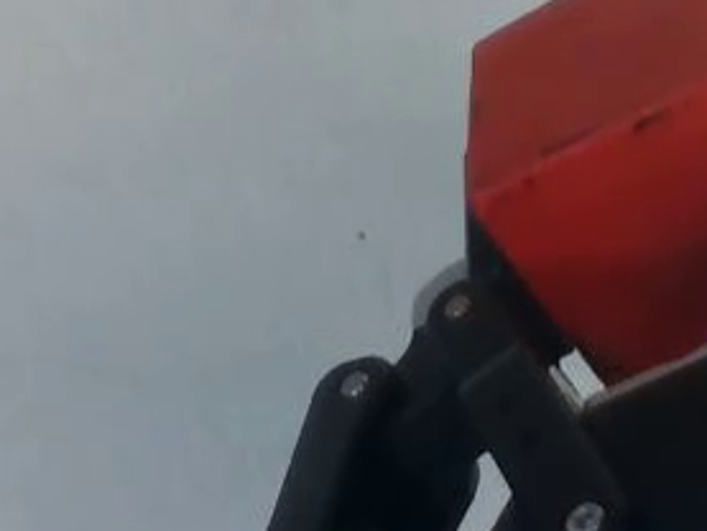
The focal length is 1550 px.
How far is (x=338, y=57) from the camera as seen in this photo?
0.468 metres

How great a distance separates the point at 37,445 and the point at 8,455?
0.013 meters

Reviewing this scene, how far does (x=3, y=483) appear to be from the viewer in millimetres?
601

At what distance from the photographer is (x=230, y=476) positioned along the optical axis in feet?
1.919

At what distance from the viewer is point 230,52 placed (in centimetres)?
47.1

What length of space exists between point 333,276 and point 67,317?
0.313 feet

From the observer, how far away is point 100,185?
0.508m

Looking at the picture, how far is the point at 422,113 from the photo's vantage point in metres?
0.476

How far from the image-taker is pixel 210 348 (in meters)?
0.546

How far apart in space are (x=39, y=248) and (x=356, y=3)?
0.144 metres

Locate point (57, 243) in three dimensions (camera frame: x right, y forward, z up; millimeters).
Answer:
(-97, 524, 7)

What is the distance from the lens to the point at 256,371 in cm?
55.1

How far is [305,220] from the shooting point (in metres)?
0.507

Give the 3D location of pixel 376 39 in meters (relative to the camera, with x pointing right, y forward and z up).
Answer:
(0.007, 0.463, 0.067)

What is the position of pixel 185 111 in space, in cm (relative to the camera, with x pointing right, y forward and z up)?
(-5.1, 48.6, 4.7)
